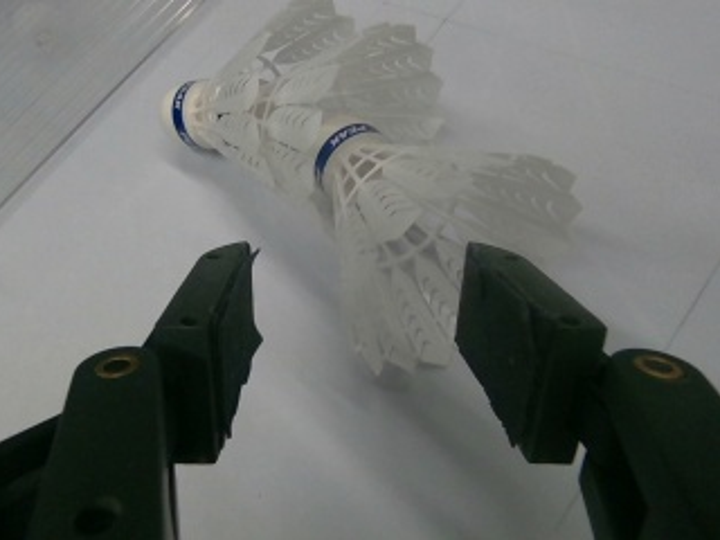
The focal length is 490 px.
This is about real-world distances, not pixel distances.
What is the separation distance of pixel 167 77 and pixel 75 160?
5.7cm

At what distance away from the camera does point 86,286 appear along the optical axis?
180 mm

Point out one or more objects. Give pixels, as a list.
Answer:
- feather skirt (406, 304)

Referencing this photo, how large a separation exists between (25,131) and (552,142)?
235mm

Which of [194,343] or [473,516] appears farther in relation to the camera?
[473,516]

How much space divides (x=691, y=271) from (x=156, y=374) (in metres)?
0.143

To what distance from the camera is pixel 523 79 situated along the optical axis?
0.181 m

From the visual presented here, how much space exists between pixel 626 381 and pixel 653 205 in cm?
10.4

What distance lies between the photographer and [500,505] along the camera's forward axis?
127 mm

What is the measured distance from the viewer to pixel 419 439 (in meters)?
0.137

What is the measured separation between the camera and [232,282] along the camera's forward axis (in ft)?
0.280

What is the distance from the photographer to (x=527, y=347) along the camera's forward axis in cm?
7.8

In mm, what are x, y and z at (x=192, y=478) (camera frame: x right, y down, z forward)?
(-51, 63, 143)

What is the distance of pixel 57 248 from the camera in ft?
0.628

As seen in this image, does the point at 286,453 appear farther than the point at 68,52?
No

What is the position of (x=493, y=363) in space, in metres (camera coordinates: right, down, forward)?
(0.023, 0.016, 0.088)

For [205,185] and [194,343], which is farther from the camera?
[205,185]

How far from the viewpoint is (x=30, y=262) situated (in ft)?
0.627
